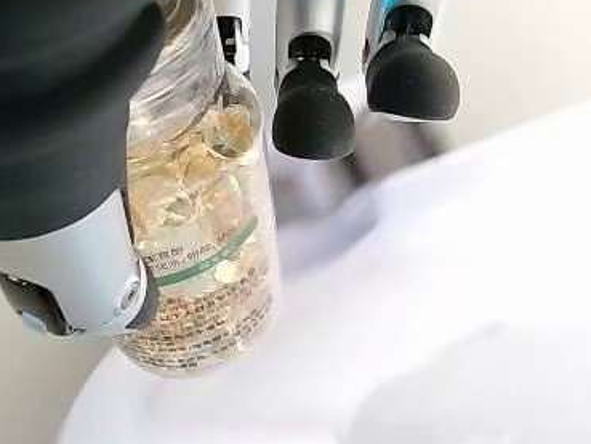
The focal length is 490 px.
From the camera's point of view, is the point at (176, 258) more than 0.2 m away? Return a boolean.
false
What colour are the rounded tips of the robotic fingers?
The rounded tips of the robotic fingers are black.
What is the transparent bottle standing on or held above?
The transparent bottle is on or just above a white surface.
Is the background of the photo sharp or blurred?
Blurred
